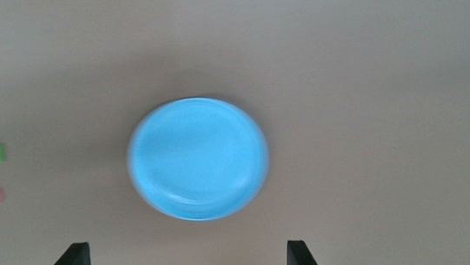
Before I pick it up, is the blue plate wider than 100 mm?
Yes.
